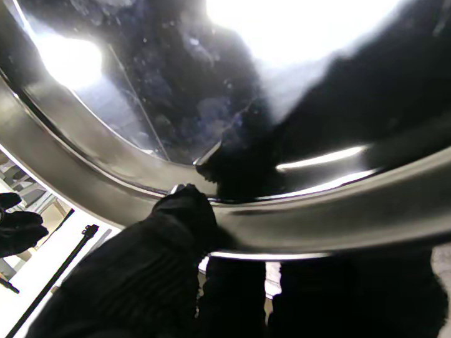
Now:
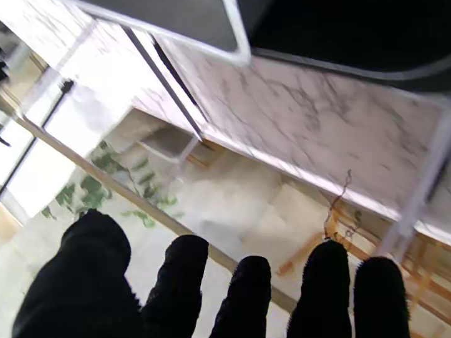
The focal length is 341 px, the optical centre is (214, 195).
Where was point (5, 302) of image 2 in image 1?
out of view
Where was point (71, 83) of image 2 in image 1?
[94, 227]
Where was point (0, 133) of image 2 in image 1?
[10, 279]
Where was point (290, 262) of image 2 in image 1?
out of view
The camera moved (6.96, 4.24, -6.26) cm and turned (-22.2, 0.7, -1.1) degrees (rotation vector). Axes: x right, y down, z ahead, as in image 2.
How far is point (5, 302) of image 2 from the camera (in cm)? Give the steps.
Match in image 1: out of view, so can't triangulate
Estimated depth ≈ 93.2 cm
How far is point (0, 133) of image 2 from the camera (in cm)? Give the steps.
Match in image 1: (10, 279)
Lens distortion: small
With the camera's turn undone = (10, 279) rotated by (22.2, -0.7, 1.1) degrees = (7, 141)
Disparity in y = 141 - 133 = 8 px, too small to triangulate
Estimated depth ≈ 134.4 cm
